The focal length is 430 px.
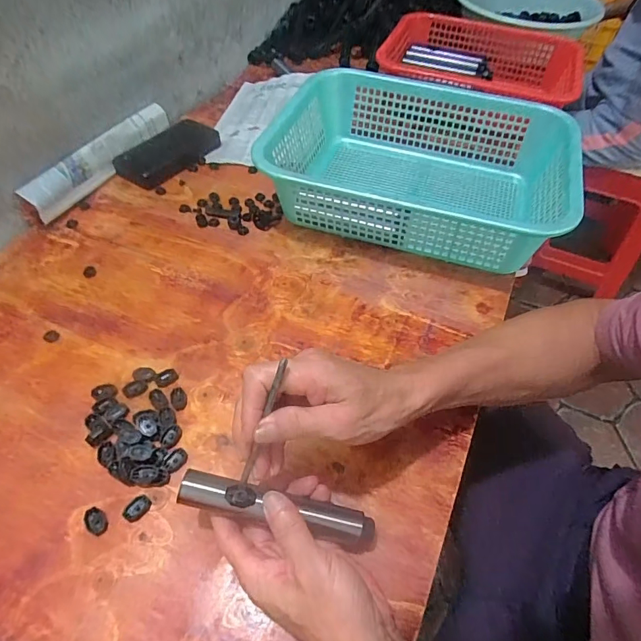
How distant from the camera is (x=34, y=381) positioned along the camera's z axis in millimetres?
443

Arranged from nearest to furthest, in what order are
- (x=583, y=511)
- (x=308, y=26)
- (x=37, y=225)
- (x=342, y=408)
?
(x=342, y=408)
(x=583, y=511)
(x=37, y=225)
(x=308, y=26)

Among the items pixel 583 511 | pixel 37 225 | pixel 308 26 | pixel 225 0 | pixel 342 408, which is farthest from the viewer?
pixel 308 26

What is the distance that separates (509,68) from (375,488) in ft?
2.71

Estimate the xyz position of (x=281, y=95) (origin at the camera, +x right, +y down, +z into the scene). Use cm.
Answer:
(-6.5, -38.7, 76.1)

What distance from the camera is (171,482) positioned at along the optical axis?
0.38 meters

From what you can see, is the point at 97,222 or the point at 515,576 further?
the point at 97,222

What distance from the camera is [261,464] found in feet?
1.03

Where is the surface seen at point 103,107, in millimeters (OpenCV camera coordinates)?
(-295, -289, 614)

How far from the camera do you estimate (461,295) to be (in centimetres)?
51.4

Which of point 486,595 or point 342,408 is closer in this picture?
point 342,408

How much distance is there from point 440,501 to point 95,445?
12.39 inches

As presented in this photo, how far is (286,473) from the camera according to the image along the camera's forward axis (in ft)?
1.27

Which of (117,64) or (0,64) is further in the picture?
(117,64)

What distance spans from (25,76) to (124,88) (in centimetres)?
14.7

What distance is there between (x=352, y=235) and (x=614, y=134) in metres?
0.81

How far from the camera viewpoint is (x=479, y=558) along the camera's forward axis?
1.537 feet

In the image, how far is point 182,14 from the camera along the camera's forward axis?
2.224ft

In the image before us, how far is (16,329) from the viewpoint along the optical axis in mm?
482

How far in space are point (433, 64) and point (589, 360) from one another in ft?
2.23

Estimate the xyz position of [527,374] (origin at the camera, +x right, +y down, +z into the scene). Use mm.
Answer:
(184, 49, 368)

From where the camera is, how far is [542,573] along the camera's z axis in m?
0.43

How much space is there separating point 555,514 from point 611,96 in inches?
36.42
